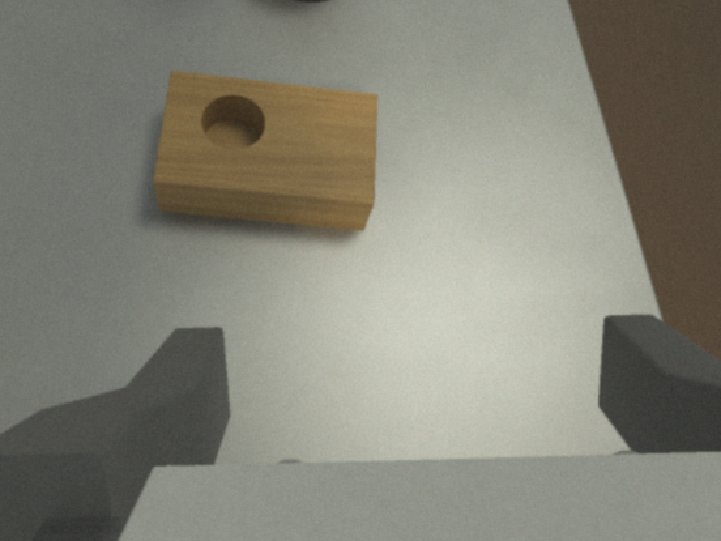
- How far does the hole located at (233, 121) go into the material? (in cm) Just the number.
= 1.6
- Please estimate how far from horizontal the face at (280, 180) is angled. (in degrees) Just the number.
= 0
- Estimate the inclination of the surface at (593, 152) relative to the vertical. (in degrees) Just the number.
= 90
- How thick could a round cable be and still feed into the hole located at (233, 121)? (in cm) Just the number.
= 2.4
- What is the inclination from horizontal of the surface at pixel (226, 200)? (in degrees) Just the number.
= 90
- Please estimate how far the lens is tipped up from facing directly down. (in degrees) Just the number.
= 23
